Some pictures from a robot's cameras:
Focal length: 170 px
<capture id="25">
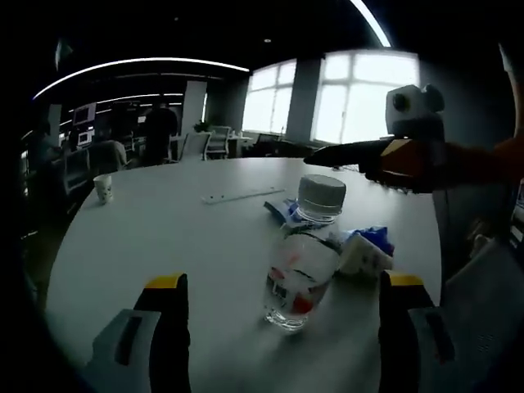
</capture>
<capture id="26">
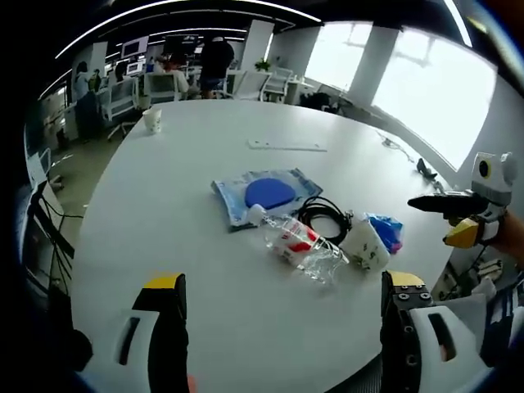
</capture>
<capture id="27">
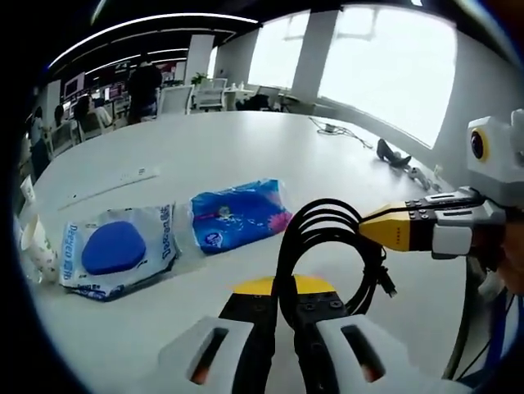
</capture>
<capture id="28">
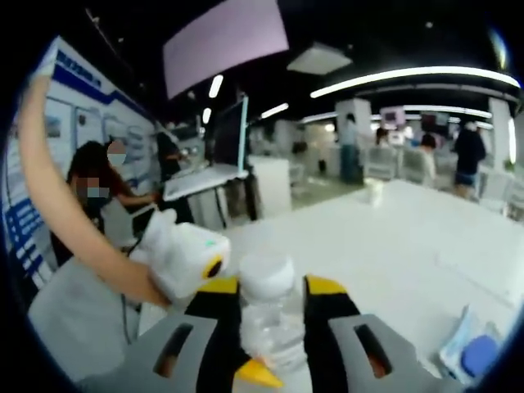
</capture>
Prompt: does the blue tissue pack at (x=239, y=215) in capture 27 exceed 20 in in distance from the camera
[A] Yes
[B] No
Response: B

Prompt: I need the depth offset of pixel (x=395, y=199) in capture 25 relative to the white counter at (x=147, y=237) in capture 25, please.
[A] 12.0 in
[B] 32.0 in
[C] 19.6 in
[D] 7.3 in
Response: C

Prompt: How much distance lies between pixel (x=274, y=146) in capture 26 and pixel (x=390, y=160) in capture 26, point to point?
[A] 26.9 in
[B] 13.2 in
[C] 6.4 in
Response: A

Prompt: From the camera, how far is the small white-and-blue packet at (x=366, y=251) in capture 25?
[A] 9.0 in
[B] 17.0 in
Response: A

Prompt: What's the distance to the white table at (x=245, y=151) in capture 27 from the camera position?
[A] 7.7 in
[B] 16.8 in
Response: B

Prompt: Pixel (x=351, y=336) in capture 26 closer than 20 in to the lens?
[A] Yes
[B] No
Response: A

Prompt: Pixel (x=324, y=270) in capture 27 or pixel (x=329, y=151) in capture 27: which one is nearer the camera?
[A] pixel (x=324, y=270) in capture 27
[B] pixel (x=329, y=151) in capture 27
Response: A

